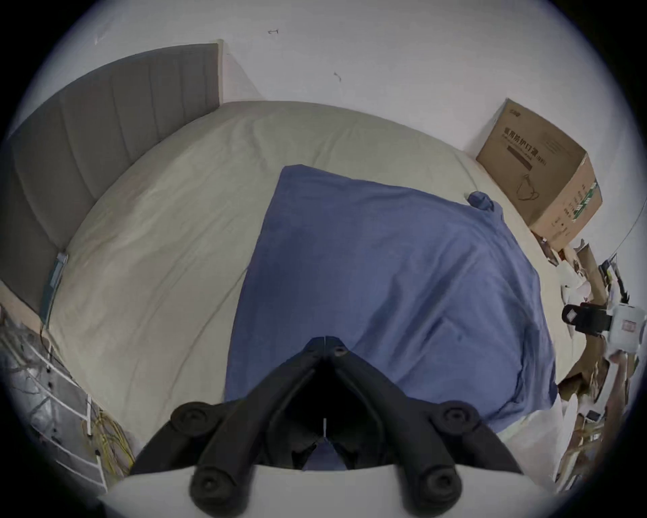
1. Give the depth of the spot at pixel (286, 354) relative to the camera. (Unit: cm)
Approximately 16.9 cm.
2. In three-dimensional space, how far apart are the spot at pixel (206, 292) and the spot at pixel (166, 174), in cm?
Approximately 32.4 cm.
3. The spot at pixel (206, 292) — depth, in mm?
Approximately 190 mm.
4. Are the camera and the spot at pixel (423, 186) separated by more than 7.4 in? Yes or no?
Yes.
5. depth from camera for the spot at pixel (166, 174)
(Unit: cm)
Approximately 29.7 cm.
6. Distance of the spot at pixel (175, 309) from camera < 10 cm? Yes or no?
No.
